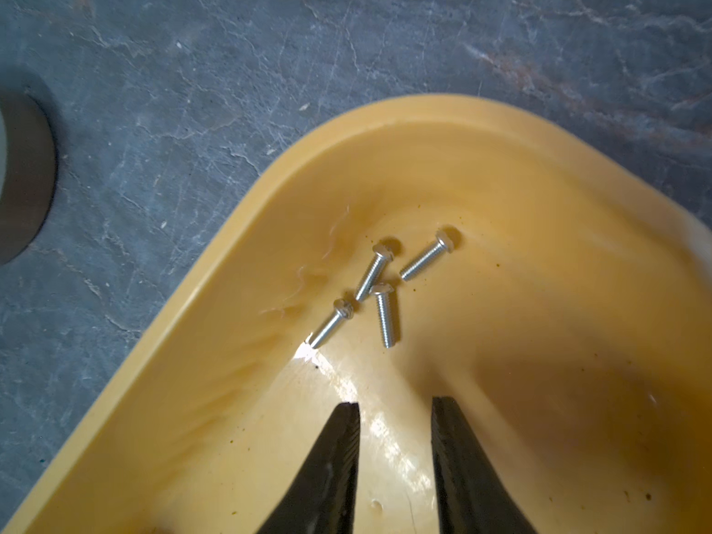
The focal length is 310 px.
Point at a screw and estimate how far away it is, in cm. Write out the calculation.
Pixel: (443, 244)
Endpoints: (408, 280), (448, 237)
Apparent size = √((448 − 408)² + (280 − 237)²) = 59 px
Real size ≈ 2.3 cm
Distance from the camera = focal length × real size / apparent size = 310 × 2.3 / 59 = 12.1 cm
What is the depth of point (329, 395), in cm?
13.1
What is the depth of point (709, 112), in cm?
11.0
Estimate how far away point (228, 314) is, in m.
0.095
